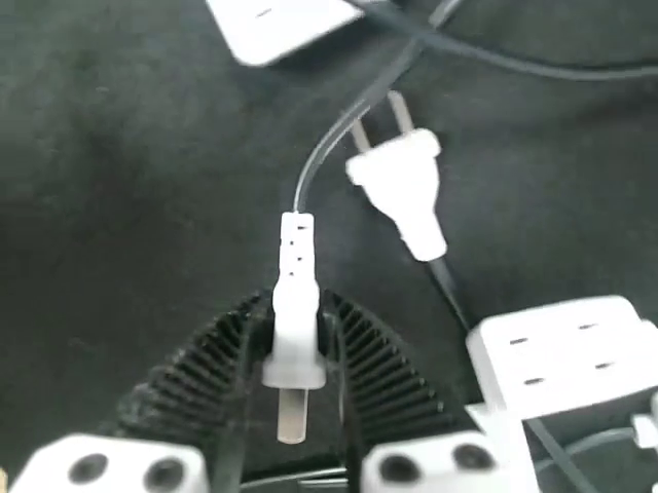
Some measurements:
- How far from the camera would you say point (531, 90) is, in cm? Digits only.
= 13.5
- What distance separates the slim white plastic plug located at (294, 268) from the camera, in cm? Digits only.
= 12.5
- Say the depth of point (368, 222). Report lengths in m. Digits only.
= 0.150
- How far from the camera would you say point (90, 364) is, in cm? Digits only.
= 17.2
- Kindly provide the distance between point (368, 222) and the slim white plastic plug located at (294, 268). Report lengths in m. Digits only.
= 0.036
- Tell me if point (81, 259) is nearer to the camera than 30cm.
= yes
